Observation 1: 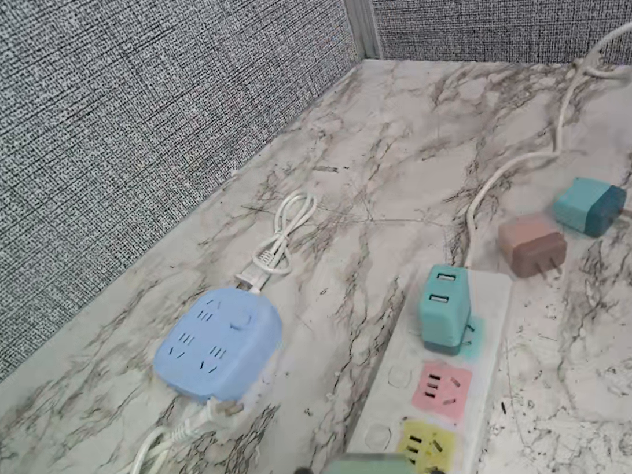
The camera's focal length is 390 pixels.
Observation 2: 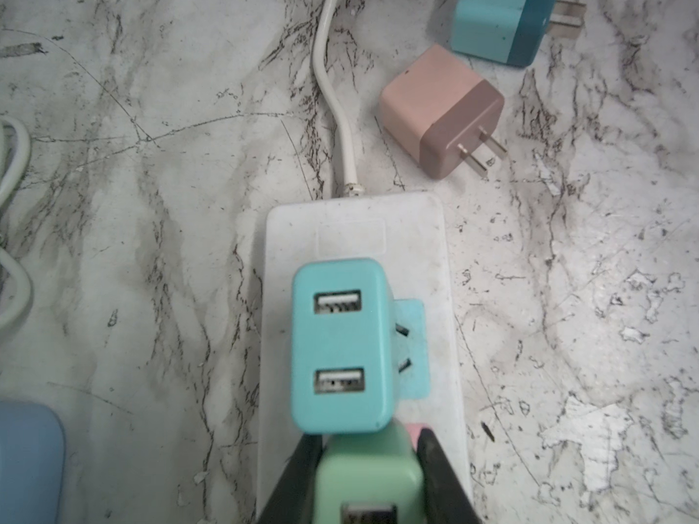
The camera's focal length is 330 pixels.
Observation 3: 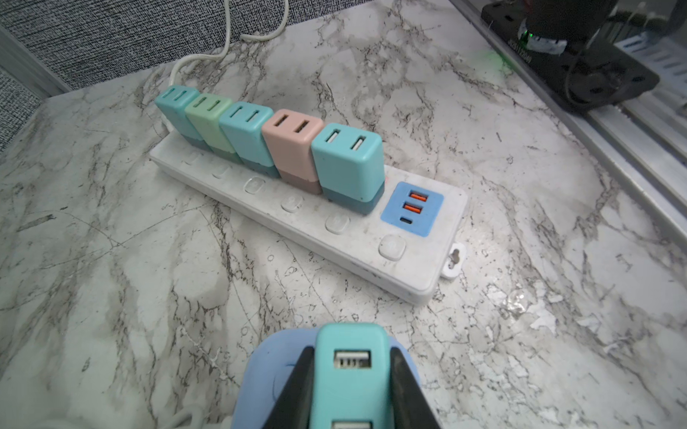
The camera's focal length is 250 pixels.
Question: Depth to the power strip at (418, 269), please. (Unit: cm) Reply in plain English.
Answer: That's 14.6 cm.

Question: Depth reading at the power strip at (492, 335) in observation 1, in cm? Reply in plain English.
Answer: Around 25.3 cm.

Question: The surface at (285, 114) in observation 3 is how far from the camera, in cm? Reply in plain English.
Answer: Roughly 17.0 cm.

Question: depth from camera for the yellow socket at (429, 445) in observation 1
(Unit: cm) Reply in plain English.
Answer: About 21.8 cm from the camera.

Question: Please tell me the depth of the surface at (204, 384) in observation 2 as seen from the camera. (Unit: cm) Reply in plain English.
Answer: The camera is 15.5 cm from the surface at (204, 384) in observation 2.

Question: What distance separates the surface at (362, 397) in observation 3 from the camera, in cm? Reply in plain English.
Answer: That's 6.7 cm.

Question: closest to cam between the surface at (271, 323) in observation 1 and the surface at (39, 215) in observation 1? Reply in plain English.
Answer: Closer: the surface at (271, 323) in observation 1

